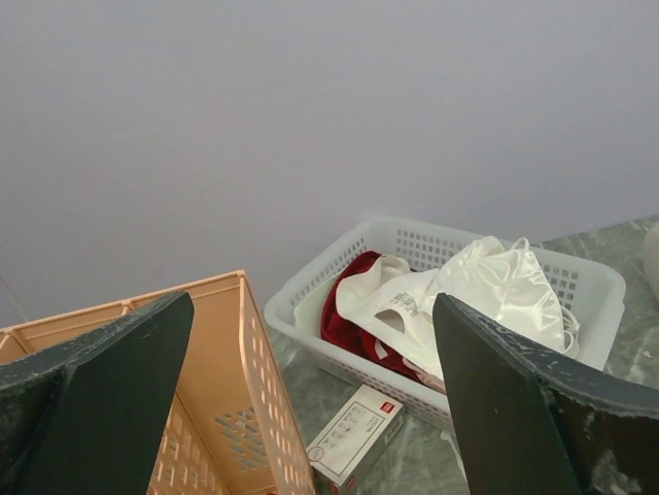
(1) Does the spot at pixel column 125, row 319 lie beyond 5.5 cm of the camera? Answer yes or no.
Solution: yes
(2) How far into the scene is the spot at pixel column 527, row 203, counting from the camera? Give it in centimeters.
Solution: 70.2
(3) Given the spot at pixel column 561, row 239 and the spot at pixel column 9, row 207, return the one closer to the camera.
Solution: spot at pixel column 9, row 207
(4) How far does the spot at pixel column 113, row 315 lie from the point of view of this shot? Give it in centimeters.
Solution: 30.5
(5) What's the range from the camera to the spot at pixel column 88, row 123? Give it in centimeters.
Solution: 54.4
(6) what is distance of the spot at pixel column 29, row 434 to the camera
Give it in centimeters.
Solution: 6.9
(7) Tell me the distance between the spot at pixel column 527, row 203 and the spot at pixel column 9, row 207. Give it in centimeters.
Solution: 74.5
